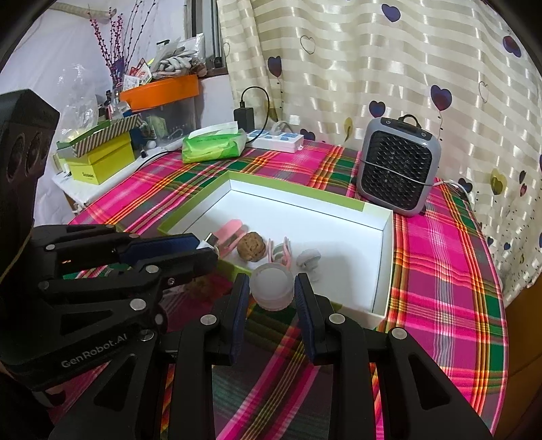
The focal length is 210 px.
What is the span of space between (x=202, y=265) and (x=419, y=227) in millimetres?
297

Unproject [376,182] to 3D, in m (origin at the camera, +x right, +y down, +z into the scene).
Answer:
(0.155, -0.064, 0.271)

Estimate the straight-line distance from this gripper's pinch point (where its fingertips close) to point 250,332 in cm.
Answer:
6.4

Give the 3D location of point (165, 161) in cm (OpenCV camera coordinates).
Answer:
(-25.3, -15.8, 44.3)

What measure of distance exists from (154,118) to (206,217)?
474 mm

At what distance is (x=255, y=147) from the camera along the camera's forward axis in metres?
0.474

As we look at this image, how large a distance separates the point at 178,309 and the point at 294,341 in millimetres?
111

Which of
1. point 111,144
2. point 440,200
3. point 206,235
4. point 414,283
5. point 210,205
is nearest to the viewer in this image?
point 414,283

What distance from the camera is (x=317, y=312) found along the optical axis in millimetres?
82

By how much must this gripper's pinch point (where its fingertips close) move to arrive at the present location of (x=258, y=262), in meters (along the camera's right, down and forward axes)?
(-0.013, 0.000, 0.083)

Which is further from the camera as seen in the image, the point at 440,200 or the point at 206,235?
the point at 440,200

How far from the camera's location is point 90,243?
0.092m

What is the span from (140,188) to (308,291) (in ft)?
1.296

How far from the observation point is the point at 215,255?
13.0cm

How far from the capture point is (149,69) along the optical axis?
396mm

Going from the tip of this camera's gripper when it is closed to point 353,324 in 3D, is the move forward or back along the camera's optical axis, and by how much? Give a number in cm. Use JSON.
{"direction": "back", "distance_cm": 5.6}

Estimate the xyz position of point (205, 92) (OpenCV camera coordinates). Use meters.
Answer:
(-0.221, -0.462, 0.582)

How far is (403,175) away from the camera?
0.237 m

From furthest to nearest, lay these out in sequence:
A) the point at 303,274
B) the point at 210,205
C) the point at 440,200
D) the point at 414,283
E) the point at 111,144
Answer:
the point at 111,144
the point at 440,200
the point at 210,205
the point at 414,283
the point at 303,274

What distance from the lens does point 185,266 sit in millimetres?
110

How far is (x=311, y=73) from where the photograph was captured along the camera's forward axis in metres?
0.397

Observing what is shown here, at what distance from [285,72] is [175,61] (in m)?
0.320

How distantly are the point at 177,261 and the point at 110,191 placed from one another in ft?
1.349

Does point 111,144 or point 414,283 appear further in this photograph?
point 111,144

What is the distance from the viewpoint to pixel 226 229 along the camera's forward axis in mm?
222

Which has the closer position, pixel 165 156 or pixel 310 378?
pixel 310 378

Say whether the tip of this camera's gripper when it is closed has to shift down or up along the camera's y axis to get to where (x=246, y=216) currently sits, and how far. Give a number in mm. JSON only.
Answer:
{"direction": "up", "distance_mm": 50}
